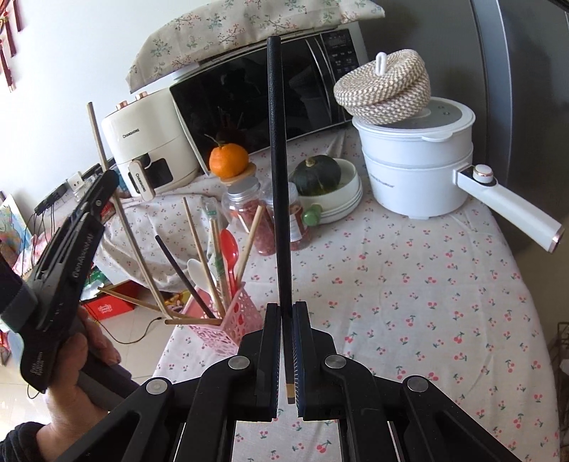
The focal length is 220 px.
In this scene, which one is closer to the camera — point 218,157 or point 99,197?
point 99,197

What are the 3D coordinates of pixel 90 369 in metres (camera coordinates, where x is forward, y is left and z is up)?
(0.141, 0.149, -0.099)

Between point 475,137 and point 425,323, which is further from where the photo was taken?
point 475,137

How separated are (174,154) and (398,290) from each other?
64.4 cm

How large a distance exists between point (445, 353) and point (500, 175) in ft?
1.401

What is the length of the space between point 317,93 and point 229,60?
228 mm

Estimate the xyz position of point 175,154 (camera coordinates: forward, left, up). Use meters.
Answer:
(0.665, 0.307, 0.237)

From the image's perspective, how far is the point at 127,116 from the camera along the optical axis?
550mm

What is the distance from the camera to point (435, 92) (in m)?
0.519

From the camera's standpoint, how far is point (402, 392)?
0.210ft

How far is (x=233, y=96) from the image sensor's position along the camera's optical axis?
0.539m

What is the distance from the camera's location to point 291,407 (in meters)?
0.284

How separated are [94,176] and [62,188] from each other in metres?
0.350

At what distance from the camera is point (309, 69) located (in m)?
0.529

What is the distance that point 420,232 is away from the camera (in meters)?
0.436

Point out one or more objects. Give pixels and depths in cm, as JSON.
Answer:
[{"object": "green squash", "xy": [317, 174], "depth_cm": 49.8}, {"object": "black chopstick", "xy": [279, 178], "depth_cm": 9.5}, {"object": "cherry-print tablecloth", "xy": [409, 302], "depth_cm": 34.6}, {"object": "pink basket", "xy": [238, 320], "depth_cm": 33.1}, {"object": "white pot", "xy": [416, 164], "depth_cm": 37.6}]

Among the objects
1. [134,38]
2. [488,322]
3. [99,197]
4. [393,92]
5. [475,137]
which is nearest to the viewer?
[99,197]

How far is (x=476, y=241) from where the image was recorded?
372mm
